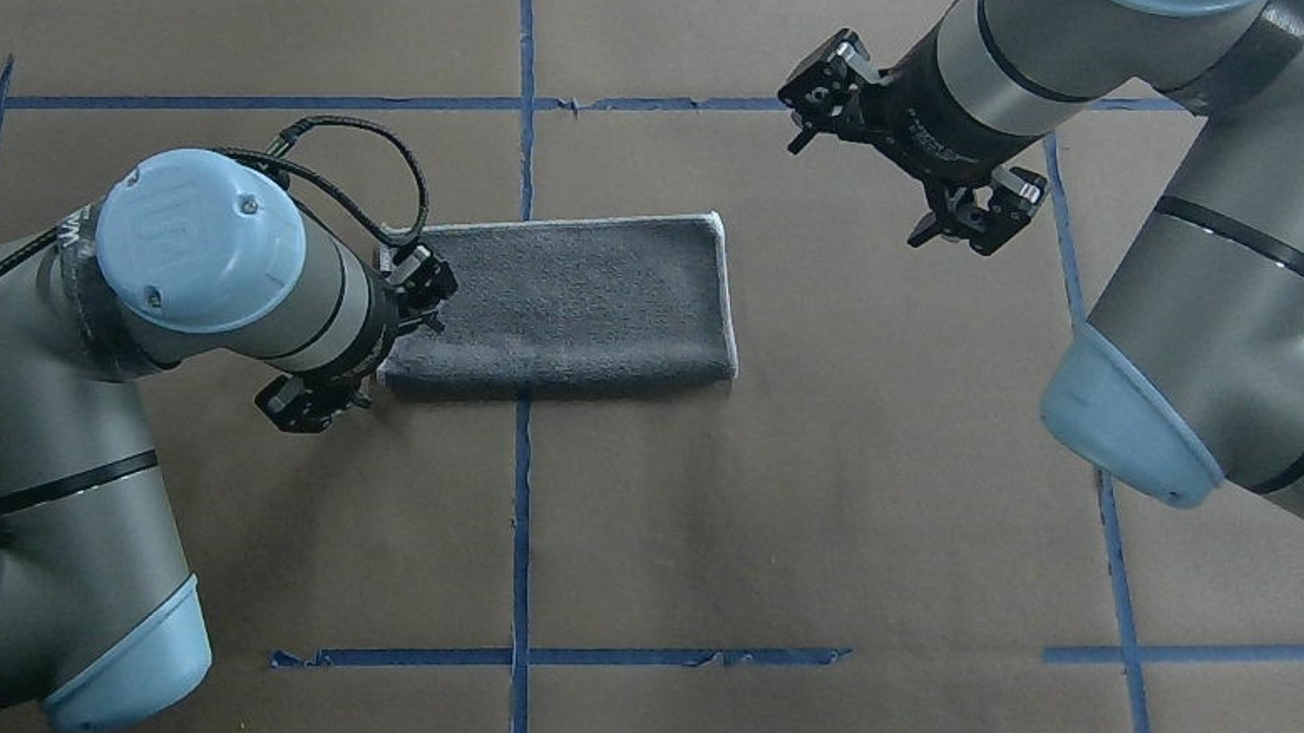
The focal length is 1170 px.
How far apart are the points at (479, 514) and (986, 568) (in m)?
0.34
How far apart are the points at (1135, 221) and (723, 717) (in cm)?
46.6
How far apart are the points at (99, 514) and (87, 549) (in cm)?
1.5
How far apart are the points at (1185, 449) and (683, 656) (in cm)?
39.1
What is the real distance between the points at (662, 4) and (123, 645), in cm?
62.3
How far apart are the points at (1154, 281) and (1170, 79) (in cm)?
8.0
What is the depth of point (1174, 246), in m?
0.47
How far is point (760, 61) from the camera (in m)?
0.91
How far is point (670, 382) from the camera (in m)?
0.82
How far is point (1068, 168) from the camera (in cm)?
88.3
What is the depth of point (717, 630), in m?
0.76
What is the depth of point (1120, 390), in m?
0.47
